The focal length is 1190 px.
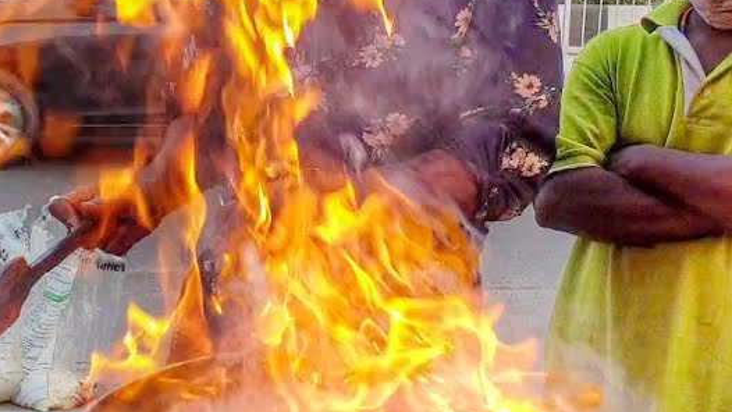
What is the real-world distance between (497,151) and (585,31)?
552 inches

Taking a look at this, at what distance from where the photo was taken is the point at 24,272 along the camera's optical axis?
2.09m

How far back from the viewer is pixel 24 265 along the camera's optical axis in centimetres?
210

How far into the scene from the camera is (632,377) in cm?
281

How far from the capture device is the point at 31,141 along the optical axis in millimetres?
11172

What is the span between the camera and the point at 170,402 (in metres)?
2.27

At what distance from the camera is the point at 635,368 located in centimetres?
281

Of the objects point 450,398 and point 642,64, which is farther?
point 642,64

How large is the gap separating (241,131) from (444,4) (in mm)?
554

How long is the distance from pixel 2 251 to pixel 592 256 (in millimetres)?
2056

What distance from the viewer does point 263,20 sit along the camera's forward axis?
108 inches

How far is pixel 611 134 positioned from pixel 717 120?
25 centimetres

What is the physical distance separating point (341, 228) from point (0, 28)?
28.8 feet

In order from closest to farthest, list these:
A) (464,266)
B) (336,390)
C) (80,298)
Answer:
(336,390), (464,266), (80,298)

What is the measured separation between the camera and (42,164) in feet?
36.3

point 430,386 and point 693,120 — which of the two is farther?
point 693,120

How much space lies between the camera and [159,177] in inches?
105

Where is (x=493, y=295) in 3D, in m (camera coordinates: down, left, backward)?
(0.58, -0.82, -7.78)

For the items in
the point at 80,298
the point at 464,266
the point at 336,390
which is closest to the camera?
the point at 336,390

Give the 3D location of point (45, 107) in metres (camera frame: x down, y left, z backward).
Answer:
(-0.91, 2.98, -10.96)

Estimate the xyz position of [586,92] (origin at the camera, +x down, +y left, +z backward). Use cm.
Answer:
(-28, -54, -295)

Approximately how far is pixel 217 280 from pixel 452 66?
2.47ft
